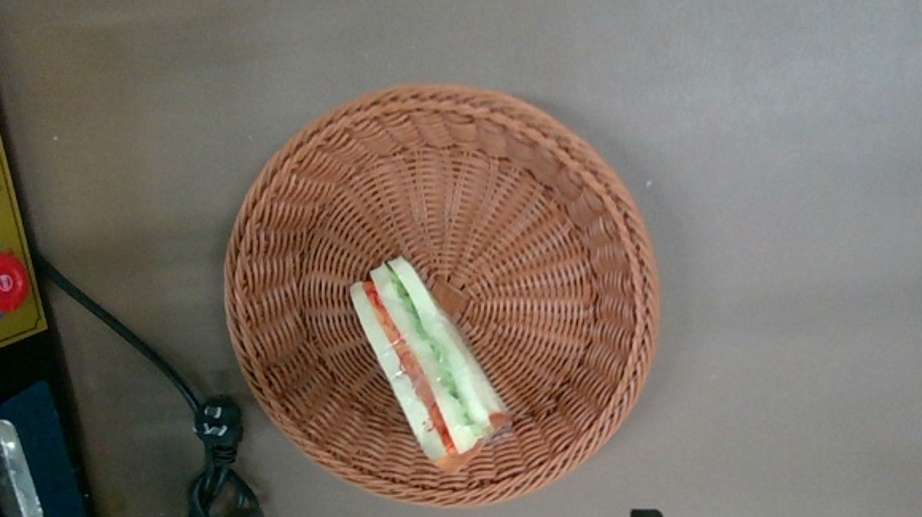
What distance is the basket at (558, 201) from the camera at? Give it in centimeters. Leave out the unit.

42.9

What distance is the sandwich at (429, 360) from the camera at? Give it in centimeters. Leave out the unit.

39.1

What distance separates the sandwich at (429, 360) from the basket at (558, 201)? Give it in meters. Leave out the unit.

0.142

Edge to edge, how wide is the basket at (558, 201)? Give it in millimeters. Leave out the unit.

288

